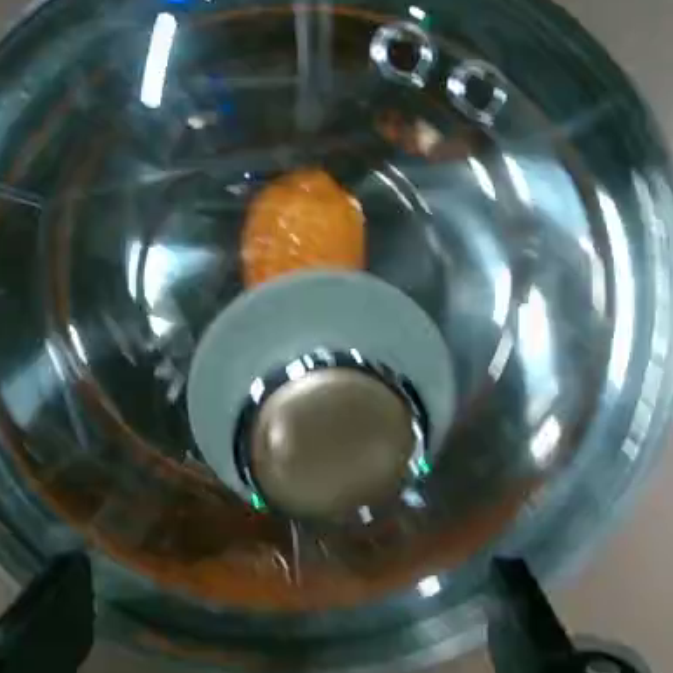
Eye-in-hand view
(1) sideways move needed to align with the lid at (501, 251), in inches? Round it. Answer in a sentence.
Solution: I need to move sideways to line up with the lid at (501, 251), and the move is 3 inches right.
